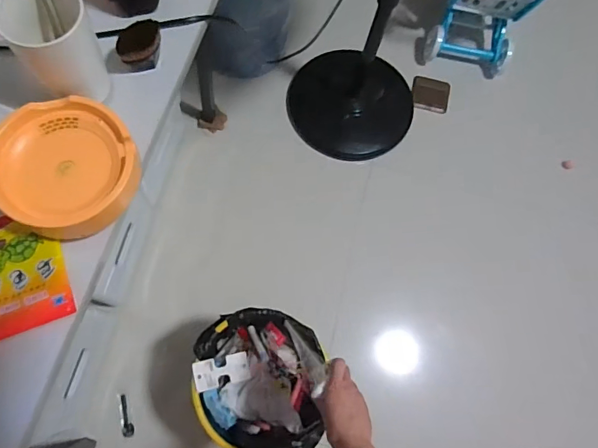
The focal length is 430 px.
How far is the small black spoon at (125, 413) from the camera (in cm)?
104.4
